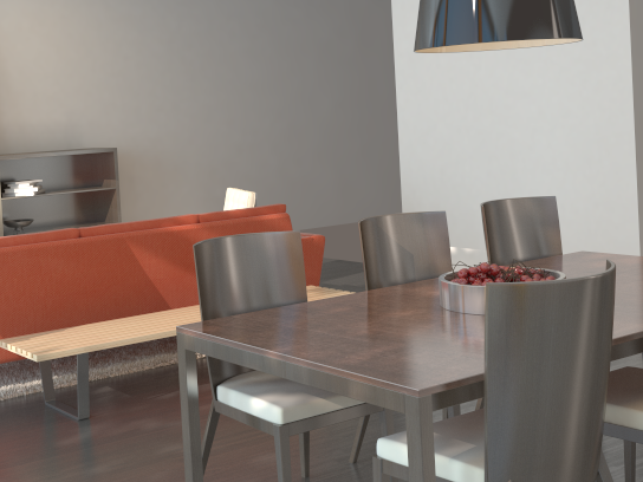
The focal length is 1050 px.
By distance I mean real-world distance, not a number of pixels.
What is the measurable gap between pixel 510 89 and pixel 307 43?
511 cm

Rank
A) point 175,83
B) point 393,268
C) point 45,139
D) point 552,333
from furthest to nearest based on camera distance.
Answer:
point 175,83 → point 45,139 → point 393,268 → point 552,333

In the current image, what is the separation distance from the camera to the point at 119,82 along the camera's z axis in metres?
11.0

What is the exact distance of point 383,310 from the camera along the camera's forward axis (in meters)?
3.70

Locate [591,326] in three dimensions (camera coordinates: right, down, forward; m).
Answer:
(0.67, 0.21, 2.72)

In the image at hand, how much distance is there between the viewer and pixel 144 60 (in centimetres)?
1113

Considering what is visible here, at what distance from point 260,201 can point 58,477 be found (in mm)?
8116

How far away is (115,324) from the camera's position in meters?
5.50

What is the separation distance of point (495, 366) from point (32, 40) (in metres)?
8.65

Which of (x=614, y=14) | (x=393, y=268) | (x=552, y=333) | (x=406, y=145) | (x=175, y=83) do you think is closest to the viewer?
(x=552, y=333)

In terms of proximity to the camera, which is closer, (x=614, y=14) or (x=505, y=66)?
(x=614, y=14)

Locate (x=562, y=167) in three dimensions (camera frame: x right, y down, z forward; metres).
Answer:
(1.69, -0.53, 7.54)

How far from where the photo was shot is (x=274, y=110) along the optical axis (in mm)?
12267

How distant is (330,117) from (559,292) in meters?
10.3

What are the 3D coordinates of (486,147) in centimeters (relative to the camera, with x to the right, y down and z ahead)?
(125, -72, 806)

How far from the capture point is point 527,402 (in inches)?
106

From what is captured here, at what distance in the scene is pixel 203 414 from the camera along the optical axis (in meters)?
5.06

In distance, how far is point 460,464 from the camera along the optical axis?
2.83 metres

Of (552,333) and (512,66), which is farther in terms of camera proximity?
(512,66)

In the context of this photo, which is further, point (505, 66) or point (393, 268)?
point (505, 66)

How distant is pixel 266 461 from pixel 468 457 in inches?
64.8

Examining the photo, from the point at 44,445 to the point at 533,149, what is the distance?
14.5 ft

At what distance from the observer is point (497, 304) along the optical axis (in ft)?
8.70
